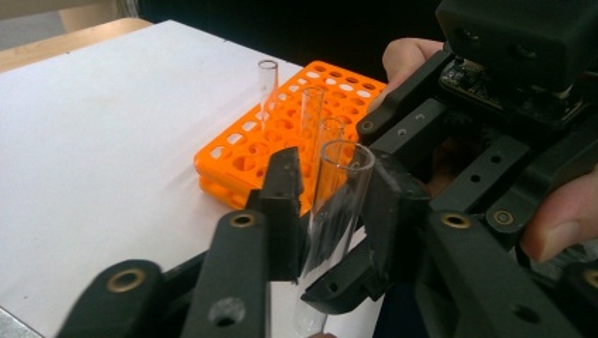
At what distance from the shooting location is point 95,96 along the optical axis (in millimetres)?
362

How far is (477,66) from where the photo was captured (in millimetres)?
117

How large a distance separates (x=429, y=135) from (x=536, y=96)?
1.44 inches

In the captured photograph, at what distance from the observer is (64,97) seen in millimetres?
351

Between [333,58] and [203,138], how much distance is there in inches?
33.24

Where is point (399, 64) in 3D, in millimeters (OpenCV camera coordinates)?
(50, -51, 149)

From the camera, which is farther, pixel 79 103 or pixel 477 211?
pixel 79 103

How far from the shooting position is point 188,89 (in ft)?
1.315

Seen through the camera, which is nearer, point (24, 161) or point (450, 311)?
point (450, 311)

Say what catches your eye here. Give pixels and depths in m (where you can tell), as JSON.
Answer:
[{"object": "clear glass test tube", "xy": [337, 204]}, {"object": "orange rack", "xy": [282, 133], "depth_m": 0.281}]

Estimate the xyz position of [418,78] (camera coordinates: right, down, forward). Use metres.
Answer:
(0.051, -0.038, 0.128)

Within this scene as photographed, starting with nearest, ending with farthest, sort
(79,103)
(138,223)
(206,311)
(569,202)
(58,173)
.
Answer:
(206,311)
(569,202)
(138,223)
(58,173)
(79,103)

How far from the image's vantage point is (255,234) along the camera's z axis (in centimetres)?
6.5

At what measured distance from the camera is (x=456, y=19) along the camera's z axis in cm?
9.6

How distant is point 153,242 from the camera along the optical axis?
0.236 metres

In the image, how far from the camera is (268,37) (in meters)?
1.176

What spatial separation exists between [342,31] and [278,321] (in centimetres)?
98.2

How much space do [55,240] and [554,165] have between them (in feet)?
0.974
